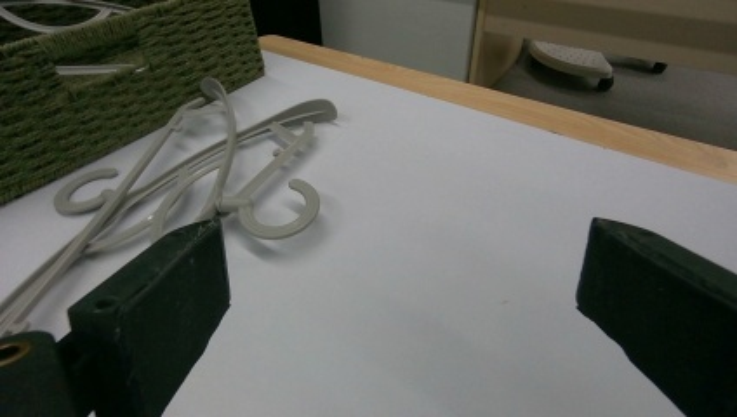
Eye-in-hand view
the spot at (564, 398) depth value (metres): 0.207
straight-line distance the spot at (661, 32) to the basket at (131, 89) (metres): 1.380
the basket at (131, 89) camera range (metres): 0.398
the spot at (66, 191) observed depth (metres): 0.357
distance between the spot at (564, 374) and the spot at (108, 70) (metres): 0.472
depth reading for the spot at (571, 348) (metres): 0.228
